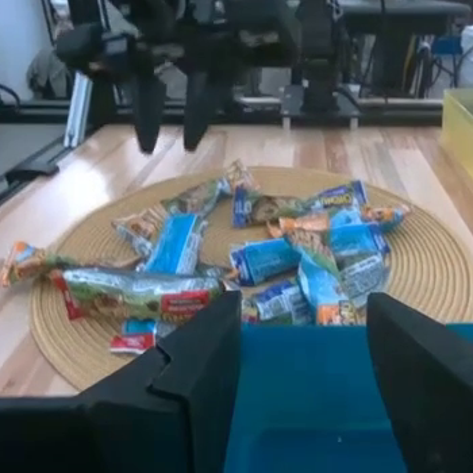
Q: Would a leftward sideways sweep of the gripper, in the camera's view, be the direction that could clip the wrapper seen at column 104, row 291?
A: yes
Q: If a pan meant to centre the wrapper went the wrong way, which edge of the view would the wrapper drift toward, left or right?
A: left
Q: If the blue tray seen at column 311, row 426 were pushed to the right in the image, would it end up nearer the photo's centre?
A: no
